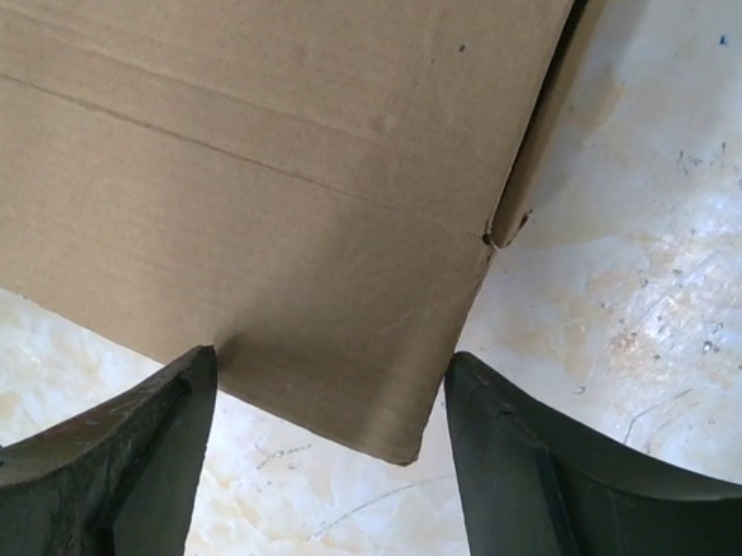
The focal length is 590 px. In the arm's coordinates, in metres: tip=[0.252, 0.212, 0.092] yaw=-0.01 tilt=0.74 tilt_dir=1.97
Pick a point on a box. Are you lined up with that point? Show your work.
Box: at (204, 117)
Spot straight below the gripper: (324, 366)
Error right in the image ~ -0.029 m
Error up in the image ~ 0.061 m
Image right, in the arm's axes = (cos(yaw), sin(yaw)) = (cos(-0.01), sin(-0.01)) = (1.000, -0.010)
Image up, in the arm's axes = (-sin(yaw), cos(yaw)) = (0.010, 1.000)
Move = error right * image right + error up * image up = -0.029 * (1.000, -0.010) + 0.061 * (0.010, 1.000) = (-0.028, 0.061) m
New position = tip + move = (0.252, 0.212) + (-0.028, 0.061) = (0.224, 0.273) m
Distance to move = sqrt((-0.028)**2 + 0.061**2) = 0.067 m
Lined up (within 0.02 m)? 0.067 >= 0.02, so no
